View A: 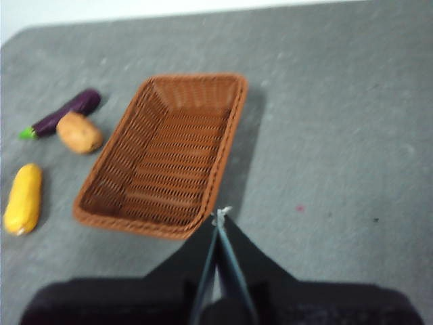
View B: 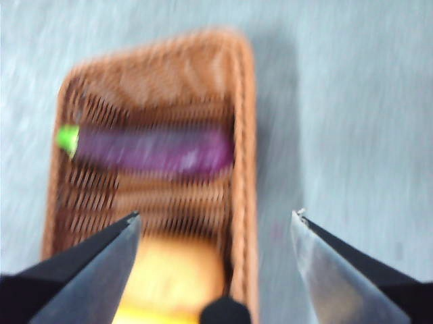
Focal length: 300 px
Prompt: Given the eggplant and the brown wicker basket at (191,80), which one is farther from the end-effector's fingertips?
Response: the brown wicker basket

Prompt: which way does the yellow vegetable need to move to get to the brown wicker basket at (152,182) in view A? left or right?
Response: right

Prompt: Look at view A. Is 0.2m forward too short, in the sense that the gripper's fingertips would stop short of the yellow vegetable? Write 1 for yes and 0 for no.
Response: 1

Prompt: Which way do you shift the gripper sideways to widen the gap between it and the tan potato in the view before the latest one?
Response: right

